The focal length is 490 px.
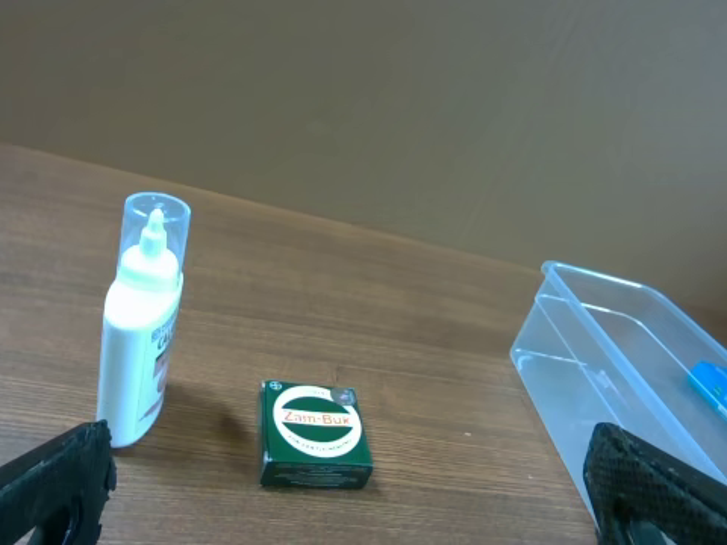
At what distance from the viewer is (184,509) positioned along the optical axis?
252 millimetres

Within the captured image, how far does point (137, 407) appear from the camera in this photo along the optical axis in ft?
0.84

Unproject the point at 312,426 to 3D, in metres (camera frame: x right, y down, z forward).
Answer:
(-0.031, 0.092, 0.293)

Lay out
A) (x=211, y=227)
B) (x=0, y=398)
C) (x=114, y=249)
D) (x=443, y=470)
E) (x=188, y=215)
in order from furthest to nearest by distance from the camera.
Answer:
(x=211, y=227)
(x=114, y=249)
(x=443, y=470)
(x=0, y=398)
(x=188, y=215)

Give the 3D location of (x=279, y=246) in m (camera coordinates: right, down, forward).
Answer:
(-0.091, -0.029, 0.530)

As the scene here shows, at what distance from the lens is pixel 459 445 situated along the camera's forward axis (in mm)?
355

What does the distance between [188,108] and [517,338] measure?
0.43m

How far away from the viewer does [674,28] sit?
550 mm

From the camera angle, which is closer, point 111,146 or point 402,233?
point 111,146

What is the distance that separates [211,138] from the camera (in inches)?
22.42

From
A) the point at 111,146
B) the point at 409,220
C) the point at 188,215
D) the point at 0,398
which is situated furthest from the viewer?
the point at 409,220

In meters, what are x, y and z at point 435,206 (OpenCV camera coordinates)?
(0.092, -0.085, 0.639)

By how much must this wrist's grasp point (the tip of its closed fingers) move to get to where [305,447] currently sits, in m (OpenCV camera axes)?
(-0.031, 0.066, 0.185)

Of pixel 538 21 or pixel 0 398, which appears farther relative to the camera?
pixel 538 21

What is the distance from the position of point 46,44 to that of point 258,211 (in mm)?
278

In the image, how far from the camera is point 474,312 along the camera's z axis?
0.54 metres

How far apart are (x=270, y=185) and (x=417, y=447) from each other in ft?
1.25

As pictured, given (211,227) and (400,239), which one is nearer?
(211,227)

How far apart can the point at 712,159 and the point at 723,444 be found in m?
0.41

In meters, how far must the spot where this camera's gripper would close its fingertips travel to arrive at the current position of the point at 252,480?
0.21

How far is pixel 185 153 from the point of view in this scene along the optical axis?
57.6cm

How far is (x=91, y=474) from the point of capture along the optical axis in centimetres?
8.7

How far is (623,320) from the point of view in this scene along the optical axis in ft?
1.60

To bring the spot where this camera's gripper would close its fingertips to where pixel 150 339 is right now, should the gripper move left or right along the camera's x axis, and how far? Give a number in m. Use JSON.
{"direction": "left", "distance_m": 0.099}

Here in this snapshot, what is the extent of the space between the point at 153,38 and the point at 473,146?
1.238ft

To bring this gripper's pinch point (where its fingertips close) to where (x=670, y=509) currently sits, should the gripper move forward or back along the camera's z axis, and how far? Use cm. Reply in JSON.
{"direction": "back", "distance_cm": 2.3}

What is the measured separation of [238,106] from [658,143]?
1.689 feet
